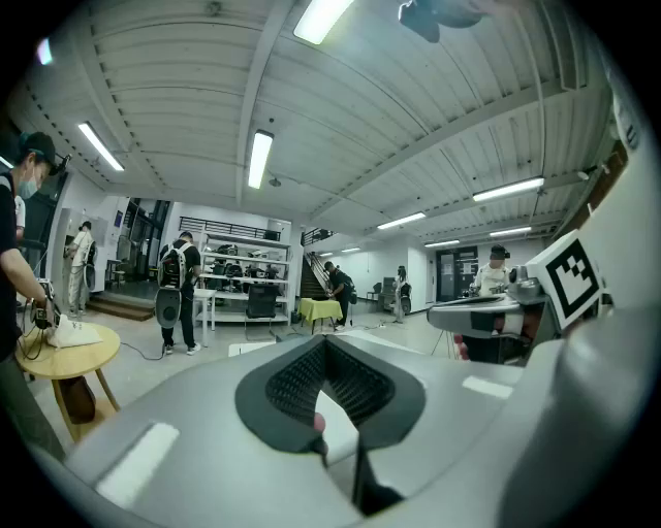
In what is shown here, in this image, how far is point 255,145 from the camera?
1442 millimetres

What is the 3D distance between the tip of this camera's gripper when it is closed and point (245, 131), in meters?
2.195

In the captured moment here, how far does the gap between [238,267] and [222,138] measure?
2.369 m

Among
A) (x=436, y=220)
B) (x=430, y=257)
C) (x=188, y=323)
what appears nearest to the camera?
(x=188, y=323)

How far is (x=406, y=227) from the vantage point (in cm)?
472.8

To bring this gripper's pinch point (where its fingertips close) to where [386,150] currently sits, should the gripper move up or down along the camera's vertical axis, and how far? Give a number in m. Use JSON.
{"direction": "up", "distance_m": 1.626}

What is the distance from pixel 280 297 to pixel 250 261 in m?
1.171

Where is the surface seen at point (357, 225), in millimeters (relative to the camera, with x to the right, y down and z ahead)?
(1020, -1168, 4889)

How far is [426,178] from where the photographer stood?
7.513 feet

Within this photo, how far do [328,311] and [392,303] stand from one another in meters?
2.963

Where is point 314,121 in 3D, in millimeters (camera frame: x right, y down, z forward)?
(-136, -1662, 1471)

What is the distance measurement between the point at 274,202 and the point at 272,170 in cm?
128.1

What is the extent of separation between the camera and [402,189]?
8.968 feet

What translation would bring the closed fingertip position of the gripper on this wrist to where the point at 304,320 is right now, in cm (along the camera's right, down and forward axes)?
(-55.7, 142.3, 363.4)

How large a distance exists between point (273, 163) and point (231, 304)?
3368 mm

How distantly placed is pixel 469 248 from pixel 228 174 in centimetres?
788.4

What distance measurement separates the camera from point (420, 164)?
198.6 cm

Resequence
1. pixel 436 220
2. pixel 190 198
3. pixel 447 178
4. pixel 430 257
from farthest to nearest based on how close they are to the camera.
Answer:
pixel 430 257, pixel 436 220, pixel 190 198, pixel 447 178

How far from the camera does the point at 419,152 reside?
5.188ft

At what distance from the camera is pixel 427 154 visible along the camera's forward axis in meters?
1.581

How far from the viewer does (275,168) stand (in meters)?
2.384

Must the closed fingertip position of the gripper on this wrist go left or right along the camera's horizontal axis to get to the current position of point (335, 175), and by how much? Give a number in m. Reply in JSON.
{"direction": "right", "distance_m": 0.153}

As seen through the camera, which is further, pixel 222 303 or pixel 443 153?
pixel 222 303

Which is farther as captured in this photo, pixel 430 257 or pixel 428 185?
pixel 430 257

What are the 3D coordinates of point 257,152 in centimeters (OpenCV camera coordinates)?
(-81.2, -130.5, 154.5)

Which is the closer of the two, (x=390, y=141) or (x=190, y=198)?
(x=390, y=141)

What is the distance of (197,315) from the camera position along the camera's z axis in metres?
2.621
